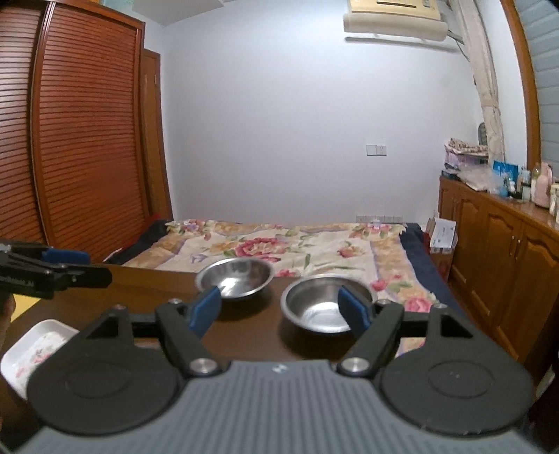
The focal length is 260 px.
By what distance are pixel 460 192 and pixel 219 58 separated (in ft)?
7.143

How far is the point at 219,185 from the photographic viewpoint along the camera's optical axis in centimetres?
221.5

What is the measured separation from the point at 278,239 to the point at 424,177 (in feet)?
4.508

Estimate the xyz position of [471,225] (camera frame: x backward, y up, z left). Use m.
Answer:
(-1.312, 0.027, -1.191)

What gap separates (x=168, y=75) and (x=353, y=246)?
2.220 m

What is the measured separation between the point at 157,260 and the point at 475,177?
1937 millimetres

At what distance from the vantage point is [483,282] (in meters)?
1.122

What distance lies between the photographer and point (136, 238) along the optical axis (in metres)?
1.250

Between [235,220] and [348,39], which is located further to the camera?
[235,220]

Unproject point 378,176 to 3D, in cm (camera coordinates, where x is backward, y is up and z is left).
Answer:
(-193.8, 42.4, -77.4)

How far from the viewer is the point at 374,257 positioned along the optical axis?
3.489 ft

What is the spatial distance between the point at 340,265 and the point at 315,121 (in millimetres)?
1321

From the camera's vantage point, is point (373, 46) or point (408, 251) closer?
point (408, 251)

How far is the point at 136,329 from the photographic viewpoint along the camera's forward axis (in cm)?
7.6

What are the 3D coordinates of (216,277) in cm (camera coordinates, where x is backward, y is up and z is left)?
(-43.2, -8.1, 11.2)

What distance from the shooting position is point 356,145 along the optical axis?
189.7 centimetres

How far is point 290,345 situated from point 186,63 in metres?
2.474

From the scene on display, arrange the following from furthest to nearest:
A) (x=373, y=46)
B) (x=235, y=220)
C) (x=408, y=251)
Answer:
(x=235, y=220) > (x=373, y=46) > (x=408, y=251)

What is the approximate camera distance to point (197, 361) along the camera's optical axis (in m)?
0.055

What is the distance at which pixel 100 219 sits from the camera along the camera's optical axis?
1.012 meters

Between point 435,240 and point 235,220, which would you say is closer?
point 435,240

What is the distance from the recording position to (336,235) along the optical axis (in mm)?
1317

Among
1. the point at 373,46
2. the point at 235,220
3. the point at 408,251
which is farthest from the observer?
the point at 235,220
